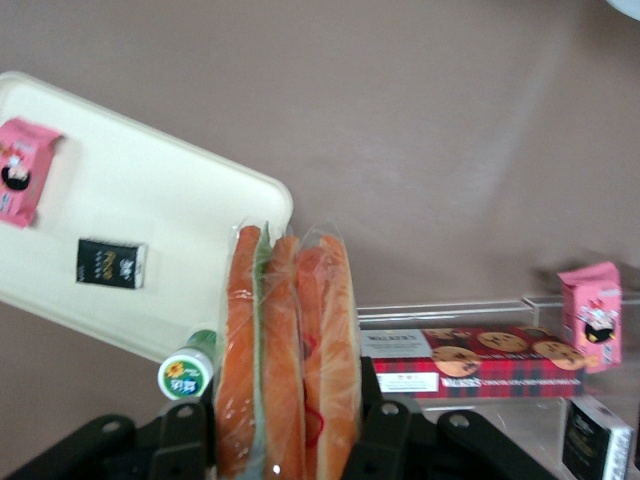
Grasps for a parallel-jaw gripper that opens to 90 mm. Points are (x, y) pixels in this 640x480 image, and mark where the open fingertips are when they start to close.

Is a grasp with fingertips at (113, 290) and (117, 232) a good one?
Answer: Yes

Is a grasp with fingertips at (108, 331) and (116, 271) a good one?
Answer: No

